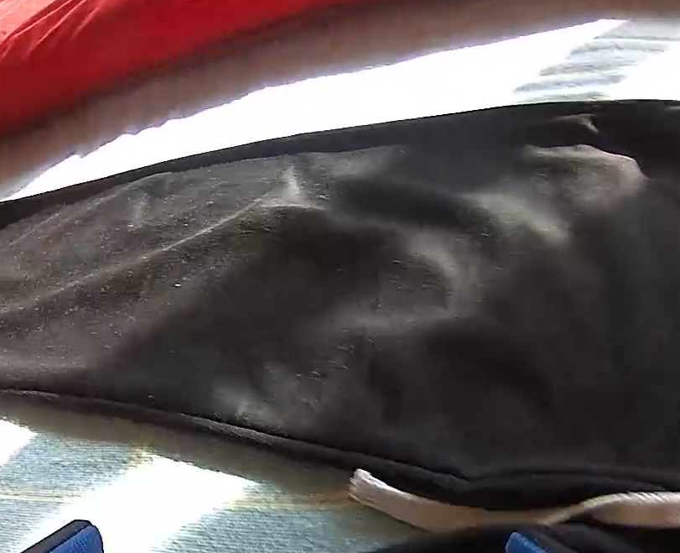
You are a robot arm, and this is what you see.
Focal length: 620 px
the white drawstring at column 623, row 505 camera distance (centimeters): 17.6
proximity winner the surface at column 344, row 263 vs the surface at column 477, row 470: surface at column 477, row 470
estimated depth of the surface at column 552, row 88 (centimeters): 40.2
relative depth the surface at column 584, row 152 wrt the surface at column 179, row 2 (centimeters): -21.9
